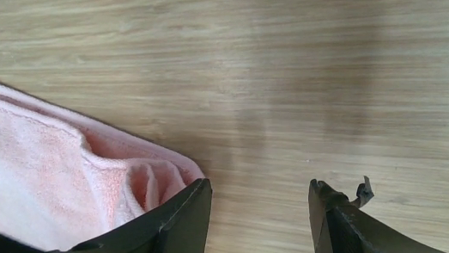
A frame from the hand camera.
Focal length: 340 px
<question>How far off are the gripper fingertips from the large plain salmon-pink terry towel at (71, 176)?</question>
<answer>16 cm.</answer>
